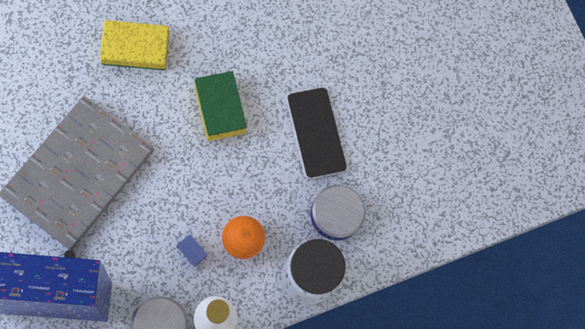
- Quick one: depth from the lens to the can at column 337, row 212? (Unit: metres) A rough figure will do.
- The depth is 1.5 meters.
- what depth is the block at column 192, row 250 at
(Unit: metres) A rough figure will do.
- The block at column 192, row 250 sits about 1.4 meters away.
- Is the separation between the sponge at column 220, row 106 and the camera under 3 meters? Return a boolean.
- true
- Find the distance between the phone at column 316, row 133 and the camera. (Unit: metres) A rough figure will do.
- Somewhere near 1.5 meters.
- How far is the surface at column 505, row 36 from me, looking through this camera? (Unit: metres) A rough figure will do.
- The depth is 1.6 meters.
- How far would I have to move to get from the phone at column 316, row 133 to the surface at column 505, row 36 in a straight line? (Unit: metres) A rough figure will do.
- I get 0.4 meters.
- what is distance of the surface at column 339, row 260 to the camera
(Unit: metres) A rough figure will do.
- The surface at column 339, row 260 sits about 1.4 meters away.
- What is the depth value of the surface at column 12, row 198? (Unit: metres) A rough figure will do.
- I'd say 1.4 meters.
